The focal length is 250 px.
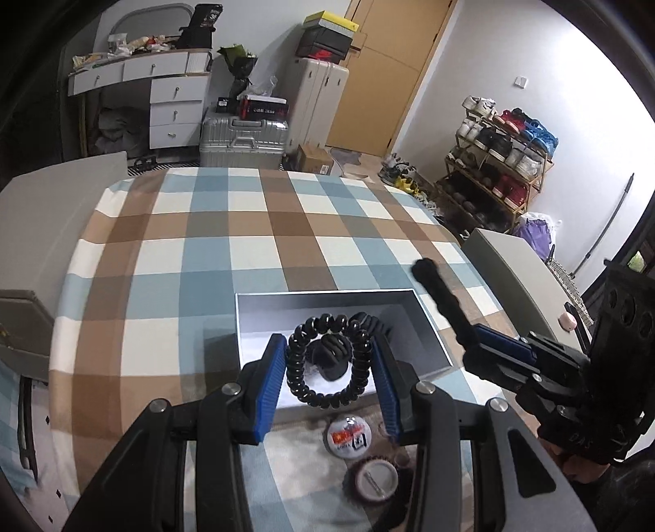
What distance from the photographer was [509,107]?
108.8 cm

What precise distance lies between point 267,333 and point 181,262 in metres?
0.14

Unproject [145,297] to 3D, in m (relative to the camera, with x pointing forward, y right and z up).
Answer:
(0.222, -0.200, -0.019)

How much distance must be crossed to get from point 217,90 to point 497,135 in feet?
6.06

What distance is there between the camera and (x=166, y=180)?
1.206ft

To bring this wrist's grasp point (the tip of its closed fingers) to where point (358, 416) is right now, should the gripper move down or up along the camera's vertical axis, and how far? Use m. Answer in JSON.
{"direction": "down", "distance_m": 0.091}

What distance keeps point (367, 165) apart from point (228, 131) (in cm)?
127.0

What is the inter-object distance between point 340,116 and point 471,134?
3.749 ft

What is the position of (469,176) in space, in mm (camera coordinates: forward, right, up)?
(1342, 911, 661)

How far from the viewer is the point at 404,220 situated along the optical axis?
1.657 ft

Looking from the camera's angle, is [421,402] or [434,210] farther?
[434,210]

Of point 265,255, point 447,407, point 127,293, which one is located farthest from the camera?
point 265,255

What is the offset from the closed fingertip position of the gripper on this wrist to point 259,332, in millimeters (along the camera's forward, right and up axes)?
(108, -67, -18)

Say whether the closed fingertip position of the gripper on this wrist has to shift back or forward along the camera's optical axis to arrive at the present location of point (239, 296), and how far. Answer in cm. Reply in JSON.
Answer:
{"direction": "forward", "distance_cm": 6.2}

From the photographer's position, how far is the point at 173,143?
3.770ft

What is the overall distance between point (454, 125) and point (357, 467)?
2.27m

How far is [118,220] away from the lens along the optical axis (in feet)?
0.90

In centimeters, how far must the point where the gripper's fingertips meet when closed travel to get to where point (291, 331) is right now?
12.7

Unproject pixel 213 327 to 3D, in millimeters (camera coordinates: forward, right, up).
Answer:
(230, -115, -47)

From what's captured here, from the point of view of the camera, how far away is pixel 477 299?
1.312 feet

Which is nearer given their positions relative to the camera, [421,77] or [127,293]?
[127,293]

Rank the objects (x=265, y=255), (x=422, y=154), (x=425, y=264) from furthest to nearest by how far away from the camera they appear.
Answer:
(x=422, y=154) → (x=265, y=255) → (x=425, y=264)

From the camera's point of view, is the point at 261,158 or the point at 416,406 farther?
the point at 261,158

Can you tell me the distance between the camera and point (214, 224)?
32.8 centimetres

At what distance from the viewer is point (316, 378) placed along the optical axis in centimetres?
22.5

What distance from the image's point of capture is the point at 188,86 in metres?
0.92

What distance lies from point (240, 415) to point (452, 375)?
0.29 m
